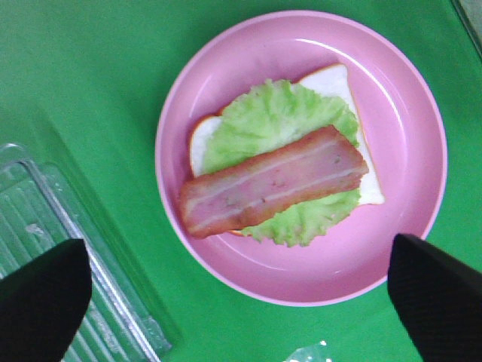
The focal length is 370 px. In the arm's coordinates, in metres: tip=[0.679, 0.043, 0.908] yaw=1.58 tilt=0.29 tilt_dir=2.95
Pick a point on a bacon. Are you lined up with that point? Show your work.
Bacon: at (235, 197)
Spot straight below the gripper: (223, 194)
Error right in the image ~ 0.009 m
Error up in the image ~ -0.003 m
Image right, in the arm's axes = (cos(yaw), sin(yaw)) = (cos(1.58), sin(1.58)) = (-0.009, 1.000)
Image up, in the arm's axes = (-sin(yaw), cos(yaw)) = (-1.000, -0.009)
Move = error right * image right + error up * image up = 0.009 * (-0.009, 1.000) + (-0.003) * (-1.000, -0.009) = (0.003, 0.009) m
Goal = tip + move = (0.679, 0.043) + (0.003, 0.009) = (0.682, 0.052) m
Distance to move = sqrt(0.003**2 + 0.009**2) = 0.009 m
Lined up (within 0.02 m)? 0.009 < 0.02, so yes
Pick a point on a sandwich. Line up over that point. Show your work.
Sandwich: at (302, 126)
Spot straight below the gripper: (223, 194)
Error right in the image ~ 0.056 m
Error up in the image ~ 0.048 m
Image right, in the arm's axes = (cos(yaw), sin(yaw)) = (cos(1.58), sin(1.58)) = (-0.009, 1.000)
Image up, in the arm's axes = (-sin(yaw), cos(yaw)) = (-1.000, -0.009)
Move = error right * image right + error up * image up = 0.056 * (-0.009, 1.000) + 0.048 * (-1.000, -0.009) = (-0.049, 0.056) m
Goal = tip + move = (0.679, 0.043) + (-0.049, 0.056) = (0.630, 0.099) m
Distance to move = sqrt((-0.049)**2 + 0.056**2) = 0.074 m
Lined up before moving (within 0.02 m)? 0.074 >= 0.02, so no
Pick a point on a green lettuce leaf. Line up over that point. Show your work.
Green lettuce leaf: at (280, 111)
Spot straight below the gripper: (223, 194)
Error right in the image ~ 0.041 m
Error up in the image ~ 0.059 m
Image right, in the arm's axes = (cos(yaw), sin(yaw)) = (cos(1.58), sin(1.58)) = (-0.009, 1.000)
Image up, in the arm's axes = (-sin(yaw), cos(yaw)) = (-1.000, -0.009)
Move = error right * image right + error up * image up = 0.041 * (-0.009, 1.000) + 0.059 * (-1.000, -0.009) = (-0.059, 0.040) m
Goal = tip + move = (0.679, 0.043) + (-0.059, 0.040) = (0.620, 0.083) m
Distance to move = sqrt((-0.059)**2 + 0.040**2) = 0.071 m
Lined up before moving (within 0.02 m)? 0.071 >= 0.02, so no
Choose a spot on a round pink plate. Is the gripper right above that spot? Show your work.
Round pink plate: at (285, 44)
Spot straight below the gripper: (223, 194)
Error right in the image ~ 0.045 m
Error up in the image ~ 0.108 m
Image right, in the arm's axes = (cos(yaw), sin(yaw)) = (cos(1.58), sin(1.58)) = (-0.009, 1.000)
Image up, in the arm's axes = (-sin(yaw), cos(yaw)) = (-1.000, -0.009)
Move = error right * image right + error up * image up = 0.045 * (-0.009, 1.000) + 0.108 * (-1.000, -0.009) = (-0.108, 0.044) m
Goal = tip + move = (0.679, 0.043) + (-0.108, 0.044) = (0.571, 0.087) m
Distance to move = sqrt((-0.108)**2 + 0.044**2) = 0.117 m
Lined up (within 0.02 m)? 0.117 >= 0.02, so no
